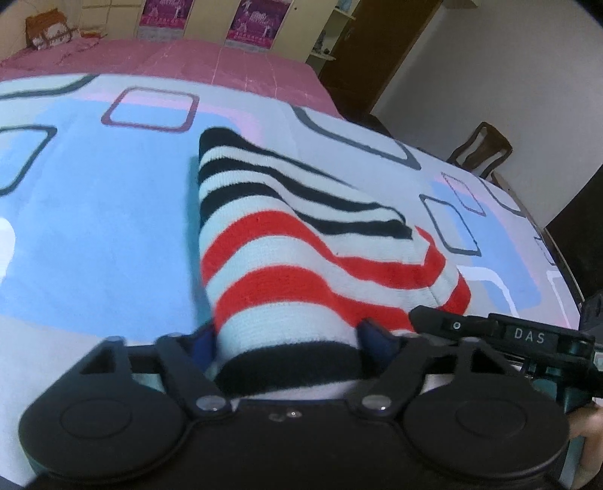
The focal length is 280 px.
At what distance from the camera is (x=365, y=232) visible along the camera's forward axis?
0.21m

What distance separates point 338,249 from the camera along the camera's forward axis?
184 millimetres

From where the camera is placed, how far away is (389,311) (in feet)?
0.56

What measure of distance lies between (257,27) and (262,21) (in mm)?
69

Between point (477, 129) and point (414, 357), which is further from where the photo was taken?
point (477, 129)

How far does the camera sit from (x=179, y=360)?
0.08 metres

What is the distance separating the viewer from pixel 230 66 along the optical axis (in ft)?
3.58

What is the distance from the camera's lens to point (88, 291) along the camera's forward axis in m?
0.13

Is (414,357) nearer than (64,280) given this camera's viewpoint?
Yes

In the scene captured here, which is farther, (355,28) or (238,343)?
(355,28)

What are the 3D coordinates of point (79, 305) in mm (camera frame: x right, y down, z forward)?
(-124, 28, 125)

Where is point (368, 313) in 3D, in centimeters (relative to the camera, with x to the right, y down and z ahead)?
(4.3, 3.4, 15.9)

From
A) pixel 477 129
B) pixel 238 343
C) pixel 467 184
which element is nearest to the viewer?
pixel 238 343

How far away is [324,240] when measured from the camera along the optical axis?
183mm

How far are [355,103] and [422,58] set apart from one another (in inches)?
39.81

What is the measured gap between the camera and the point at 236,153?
199mm

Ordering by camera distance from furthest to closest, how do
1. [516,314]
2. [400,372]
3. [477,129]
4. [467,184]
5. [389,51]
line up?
[389,51] → [477,129] → [467,184] → [516,314] → [400,372]

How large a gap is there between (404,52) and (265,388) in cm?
351.5

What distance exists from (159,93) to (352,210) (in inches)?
11.50

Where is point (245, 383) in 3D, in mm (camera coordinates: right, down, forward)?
(-19, 49, 99)

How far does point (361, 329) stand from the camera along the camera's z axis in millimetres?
127

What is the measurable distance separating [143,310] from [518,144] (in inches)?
95.10

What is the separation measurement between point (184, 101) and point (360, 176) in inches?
9.59
